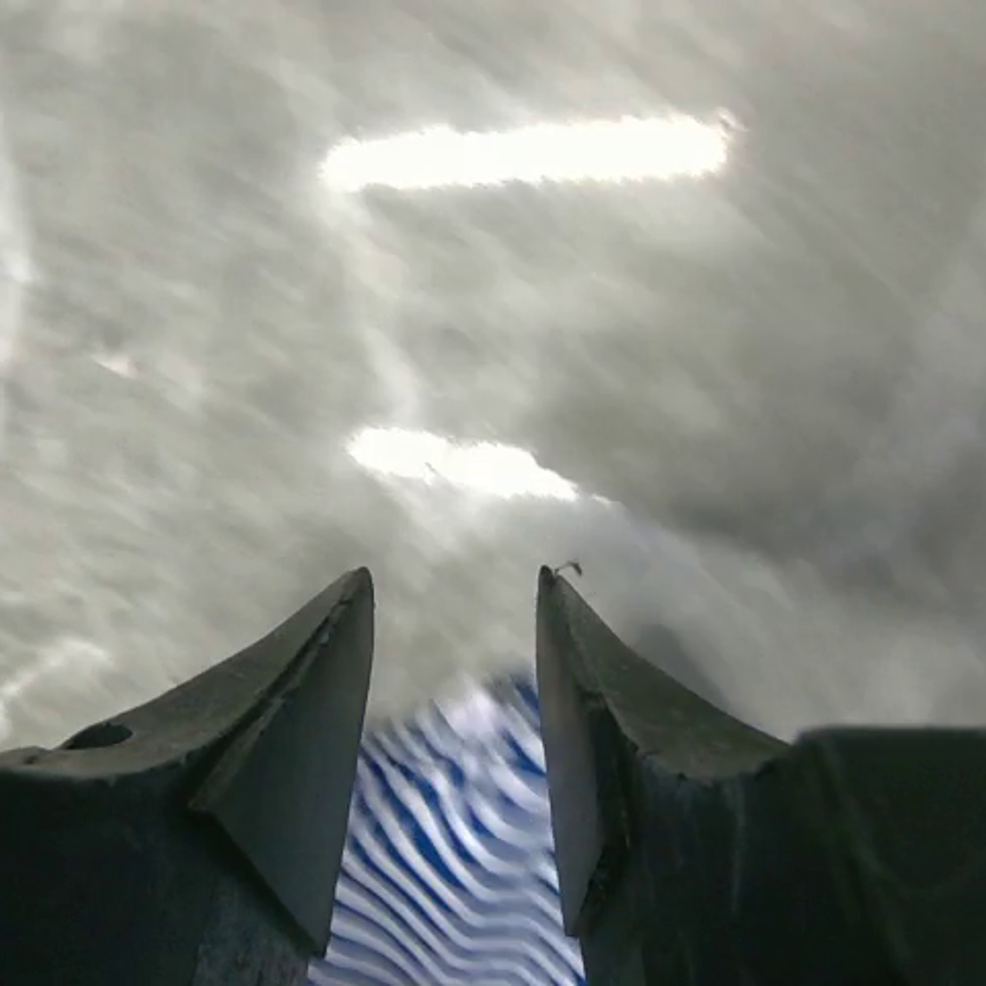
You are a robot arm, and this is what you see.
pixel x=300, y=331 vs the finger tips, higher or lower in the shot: higher
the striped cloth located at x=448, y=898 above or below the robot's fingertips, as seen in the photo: below
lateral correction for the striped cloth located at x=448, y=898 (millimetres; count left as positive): 4
